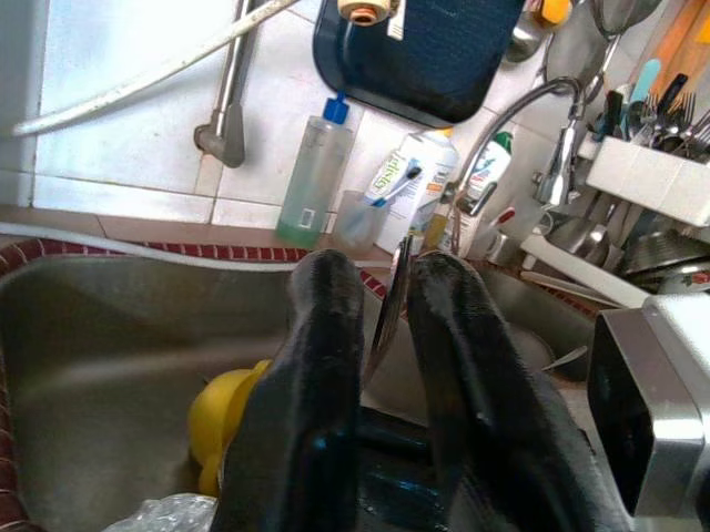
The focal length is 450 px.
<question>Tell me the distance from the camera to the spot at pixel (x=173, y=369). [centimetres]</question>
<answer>Its depth is about 50.5 centimetres.</answer>
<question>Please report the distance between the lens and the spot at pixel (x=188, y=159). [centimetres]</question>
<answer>I'd say 52.1 centimetres.</answer>
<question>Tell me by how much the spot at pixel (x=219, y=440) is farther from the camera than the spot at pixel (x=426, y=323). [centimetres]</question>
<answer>It's 31.4 centimetres farther away.</answer>
